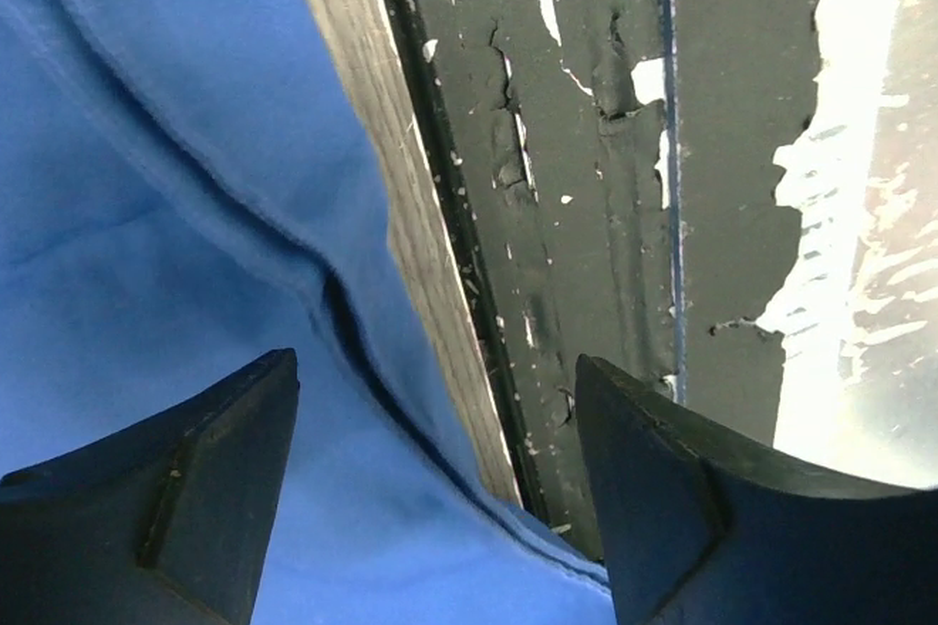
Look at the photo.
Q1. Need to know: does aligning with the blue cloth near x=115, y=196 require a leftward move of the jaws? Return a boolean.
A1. True

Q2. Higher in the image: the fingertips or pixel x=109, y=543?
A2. The fingertips

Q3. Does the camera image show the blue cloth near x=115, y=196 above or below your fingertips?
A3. Above

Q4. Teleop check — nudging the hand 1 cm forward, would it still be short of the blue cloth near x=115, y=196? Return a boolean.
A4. True

